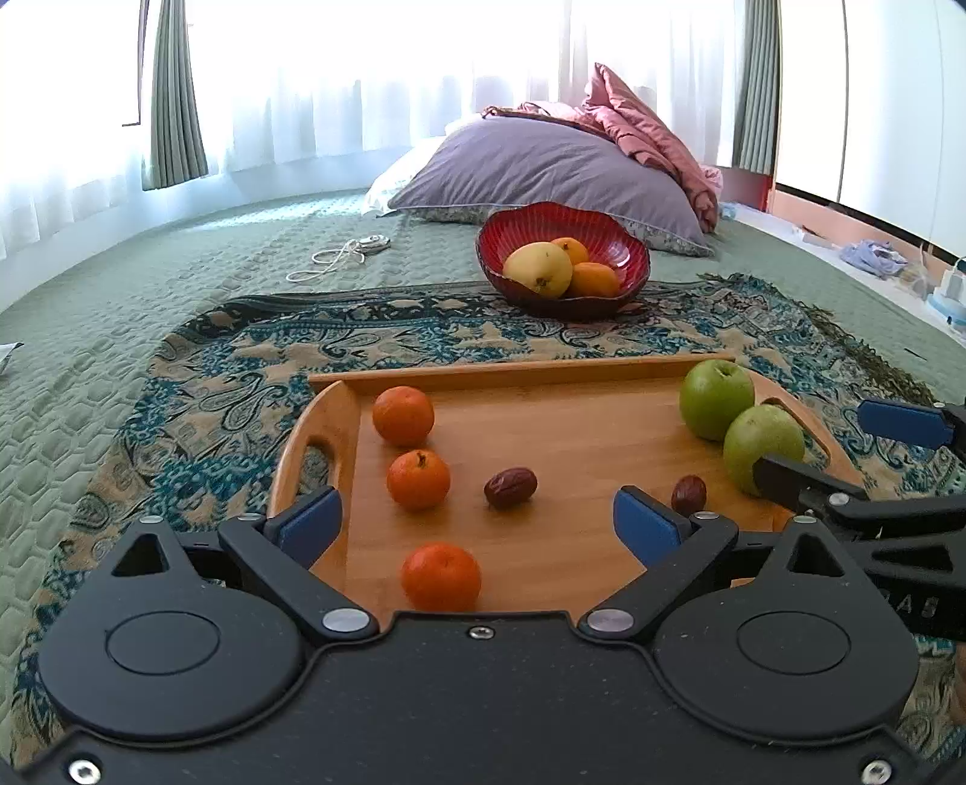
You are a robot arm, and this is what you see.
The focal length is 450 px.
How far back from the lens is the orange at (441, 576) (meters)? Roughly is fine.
roughly 0.18 meters
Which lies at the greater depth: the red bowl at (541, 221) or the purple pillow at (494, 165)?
the purple pillow
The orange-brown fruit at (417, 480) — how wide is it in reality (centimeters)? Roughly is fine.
roughly 3 centimeters
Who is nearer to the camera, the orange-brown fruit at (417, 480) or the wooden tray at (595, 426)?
the orange-brown fruit
